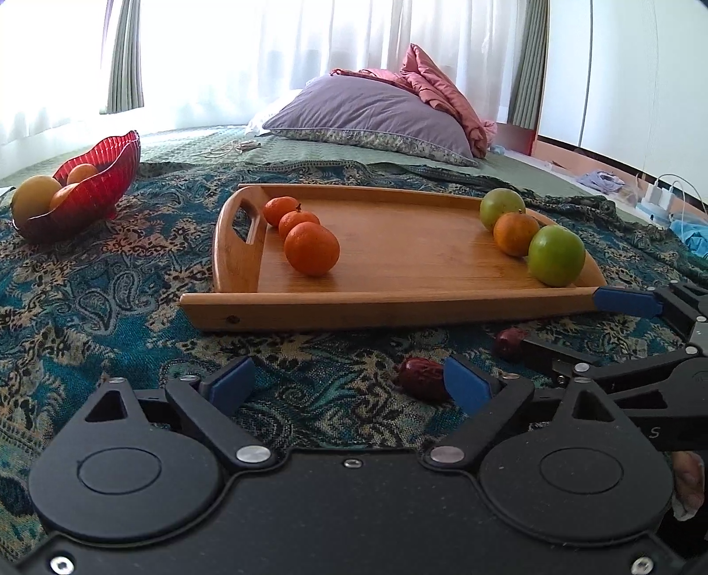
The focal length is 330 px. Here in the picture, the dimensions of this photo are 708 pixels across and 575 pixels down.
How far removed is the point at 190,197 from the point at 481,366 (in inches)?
15.89

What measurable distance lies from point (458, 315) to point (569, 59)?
1755mm

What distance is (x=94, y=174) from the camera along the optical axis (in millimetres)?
329

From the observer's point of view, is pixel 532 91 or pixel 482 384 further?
pixel 532 91

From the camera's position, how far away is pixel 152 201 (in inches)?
15.04

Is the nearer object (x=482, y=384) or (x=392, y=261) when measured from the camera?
(x=482, y=384)

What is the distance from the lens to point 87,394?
0.124 metres

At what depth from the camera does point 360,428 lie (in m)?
0.140

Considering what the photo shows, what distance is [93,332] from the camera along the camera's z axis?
0.164m

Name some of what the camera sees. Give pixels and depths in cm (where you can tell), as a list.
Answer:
- red glass bowl (101,190)
- green fruit (555,254): 24.9 cm
- dark red date (420,378): 15.6 cm
- patterned blue cloth (88,301): 19.7 cm
- wooden tray (398,305): 19.6 cm
- purple pillow (371,113): 92.4 cm

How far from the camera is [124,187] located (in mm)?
323

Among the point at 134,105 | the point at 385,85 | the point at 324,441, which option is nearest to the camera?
the point at 324,441

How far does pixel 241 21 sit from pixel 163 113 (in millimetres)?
622

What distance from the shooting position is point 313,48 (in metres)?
1.344

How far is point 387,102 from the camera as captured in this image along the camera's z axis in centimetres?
93.8

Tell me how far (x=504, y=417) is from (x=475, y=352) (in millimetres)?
129

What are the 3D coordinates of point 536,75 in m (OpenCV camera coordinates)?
(1.041, -1.151, 1.390)

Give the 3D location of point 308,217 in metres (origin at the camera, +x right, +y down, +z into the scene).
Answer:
(-0.036, -0.052, 0.273)
